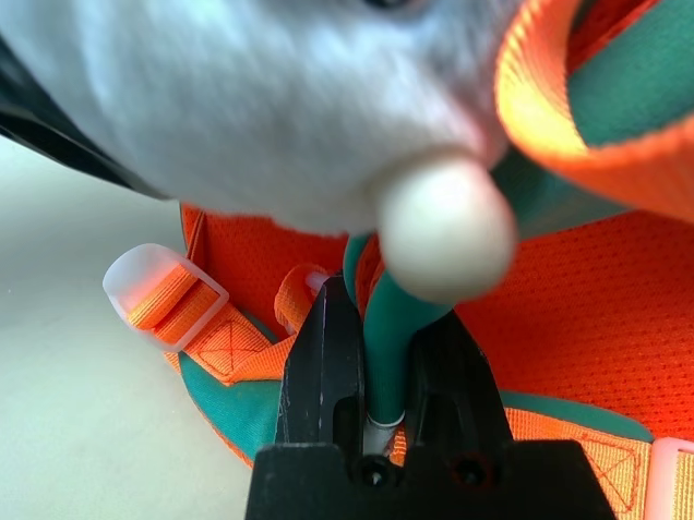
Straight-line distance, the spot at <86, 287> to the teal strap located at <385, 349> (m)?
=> Approximately 0.187 meters
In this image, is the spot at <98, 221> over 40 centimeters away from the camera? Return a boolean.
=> False
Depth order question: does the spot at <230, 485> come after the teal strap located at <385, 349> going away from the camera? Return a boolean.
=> True
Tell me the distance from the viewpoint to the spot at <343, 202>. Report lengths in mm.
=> Approximately 62 millimeters
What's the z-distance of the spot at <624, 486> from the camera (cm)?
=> Approximately 12.1 centimeters
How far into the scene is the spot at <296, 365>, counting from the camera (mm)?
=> Approximately 86 millimeters
